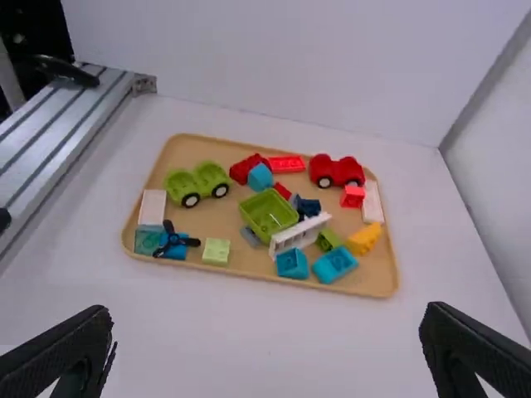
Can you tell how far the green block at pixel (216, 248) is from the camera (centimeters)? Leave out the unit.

41.8

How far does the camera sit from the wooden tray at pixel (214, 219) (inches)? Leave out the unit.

18.7

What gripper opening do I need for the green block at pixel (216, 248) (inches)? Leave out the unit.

1.2

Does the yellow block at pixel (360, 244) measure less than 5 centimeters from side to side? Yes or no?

yes

